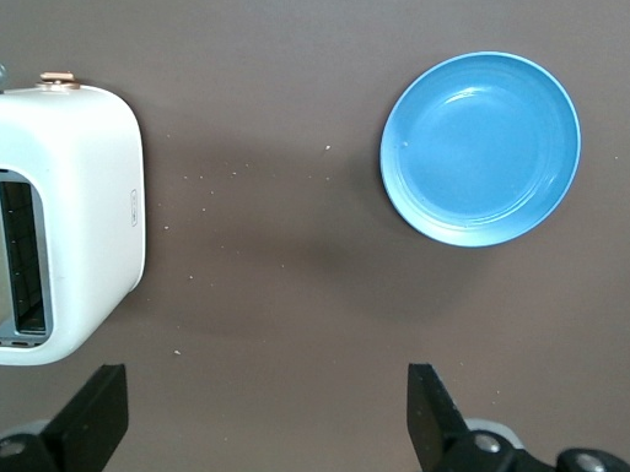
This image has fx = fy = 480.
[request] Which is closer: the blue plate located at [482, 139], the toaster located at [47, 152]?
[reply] The toaster
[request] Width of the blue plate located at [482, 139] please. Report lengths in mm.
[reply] 195 mm
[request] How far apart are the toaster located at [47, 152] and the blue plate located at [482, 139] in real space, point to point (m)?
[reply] 0.401 m
